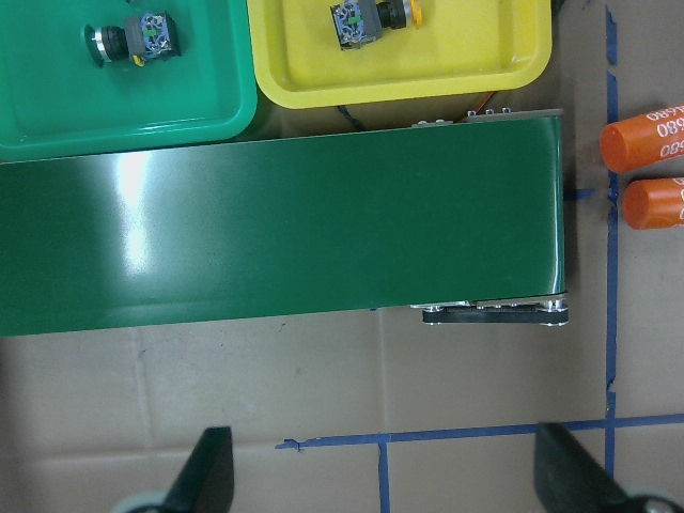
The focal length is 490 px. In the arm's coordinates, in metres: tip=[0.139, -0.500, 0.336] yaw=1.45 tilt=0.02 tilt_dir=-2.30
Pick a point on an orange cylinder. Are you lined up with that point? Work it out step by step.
Orange cylinder: at (652, 202)
Where the gripper would land: (365, 300)
Gap right in the picture ≈ 0.265 m
Gap up in the picture ≈ 0.079 m
Picture right, in the arm's axes = (cos(yaw), sin(yaw)) = (cos(1.45), sin(1.45)) = (0.121, 0.993)
Picture up, in the arm's axes = (-sin(yaw), cos(yaw)) = (-0.993, 0.121)
Move = gap right × picture right + gap up × picture up = 0.265 × (0.121, 0.993) + 0.079 × (-0.993, 0.121) = (-0.046, 0.273) m
Goal = tip + move = (0.139, -0.500) + (-0.046, 0.273) = (0.093, -0.227) m
Length of the move = √((-0.046)² + 0.273²) = 0.277 m
Lined up (within 0.02 m)? 0.277 ≥ 0.02, so no
